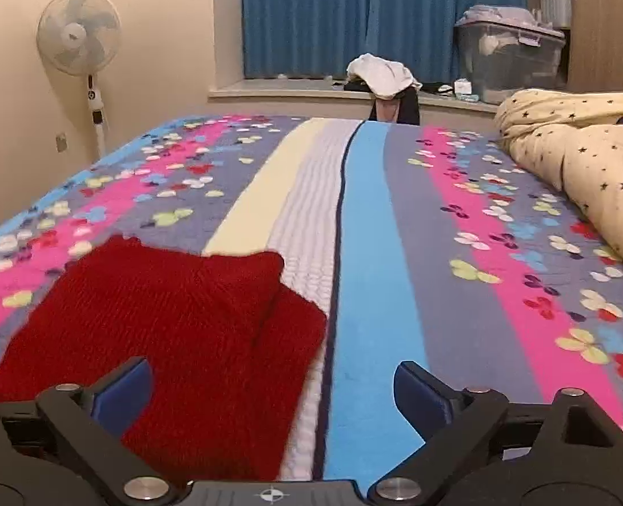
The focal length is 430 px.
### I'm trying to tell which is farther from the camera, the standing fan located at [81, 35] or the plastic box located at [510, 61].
plastic box

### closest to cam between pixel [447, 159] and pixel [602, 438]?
pixel [602, 438]

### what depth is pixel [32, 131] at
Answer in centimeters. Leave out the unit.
170

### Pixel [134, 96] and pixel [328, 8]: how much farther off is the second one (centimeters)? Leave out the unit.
34

